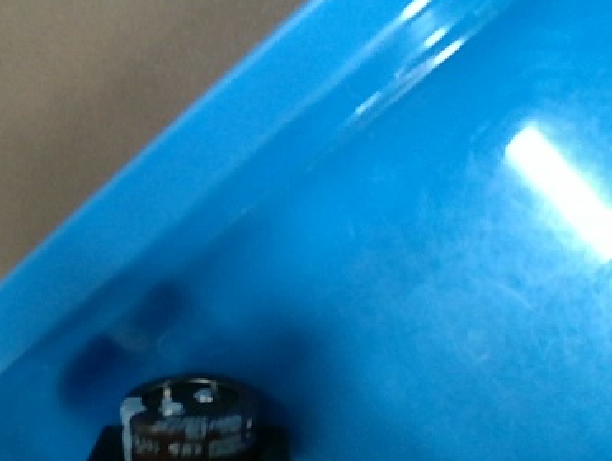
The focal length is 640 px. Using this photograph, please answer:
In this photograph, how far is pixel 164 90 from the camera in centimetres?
13.5

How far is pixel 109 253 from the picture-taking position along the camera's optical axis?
108 mm

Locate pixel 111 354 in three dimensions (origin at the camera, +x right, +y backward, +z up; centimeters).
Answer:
(-4.5, -14.4, -2.9)

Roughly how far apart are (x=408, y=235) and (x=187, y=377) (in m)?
0.059

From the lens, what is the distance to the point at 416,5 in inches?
3.93

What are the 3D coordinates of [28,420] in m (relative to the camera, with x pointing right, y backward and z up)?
(-0.062, -0.135, -0.042)

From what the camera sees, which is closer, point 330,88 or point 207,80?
point 330,88

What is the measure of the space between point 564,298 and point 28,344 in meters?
0.111

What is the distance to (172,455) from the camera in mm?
126

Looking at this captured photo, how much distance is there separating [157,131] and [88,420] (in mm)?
70

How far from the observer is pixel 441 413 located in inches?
5.96

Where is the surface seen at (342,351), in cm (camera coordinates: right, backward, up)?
(0.8, -14.8, -2.8)

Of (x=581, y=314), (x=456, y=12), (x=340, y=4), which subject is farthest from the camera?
(x=581, y=314)

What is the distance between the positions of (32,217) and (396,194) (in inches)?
3.23

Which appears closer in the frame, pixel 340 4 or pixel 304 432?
pixel 340 4

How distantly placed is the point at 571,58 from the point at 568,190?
2.6 cm

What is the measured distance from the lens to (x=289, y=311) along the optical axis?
5.71 inches

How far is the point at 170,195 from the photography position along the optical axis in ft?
0.345

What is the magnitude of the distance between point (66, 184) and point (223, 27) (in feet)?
0.160

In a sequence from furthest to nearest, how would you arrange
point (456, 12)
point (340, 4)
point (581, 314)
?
point (581, 314) > point (456, 12) > point (340, 4)

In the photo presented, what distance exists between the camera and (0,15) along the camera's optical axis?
0.428 feet

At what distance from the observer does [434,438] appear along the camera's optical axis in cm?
15.3
